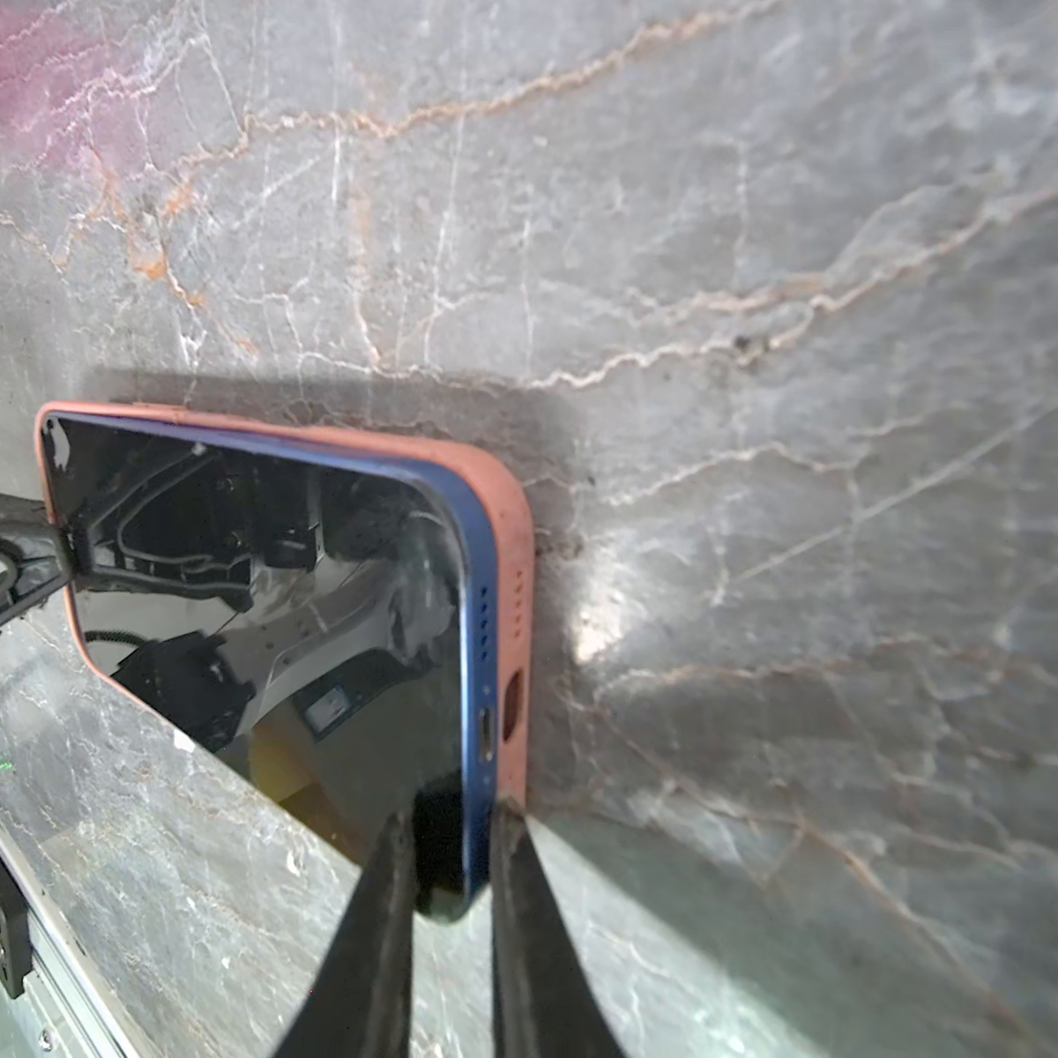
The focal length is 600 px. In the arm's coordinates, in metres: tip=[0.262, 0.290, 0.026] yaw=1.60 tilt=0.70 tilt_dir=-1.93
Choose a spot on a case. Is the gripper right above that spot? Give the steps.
Case: pixel (512, 549)
Going straight down, the gripper lands at: (443, 848)
Error right in the image ≈ 0.006 m
Error up in the image ≈ 0.045 m
Image right, in the arm's axes = (cos(yaw), sin(yaw)) = (cos(1.60), sin(1.60)) = (-0.029, 1.000)
Image up, in the arm's axes = (-sin(yaw), cos(yaw)) = (-1.000, -0.029)
Move = error right × image right + error up × image up = 0.006 × (-0.029, 1.000) + 0.045 × (-1.000, -0.029) = (-0.045, 0.005) m
Goal = tip + move = (0.262, 0.290) + (-0.045, 0.005) = (0.217, 0.295) m
Length of the move = √((-0.045)² + 0.005²) = 0.045 m
Lined up (within 0.02 m)? 0.045 ≥ 0.02, so no
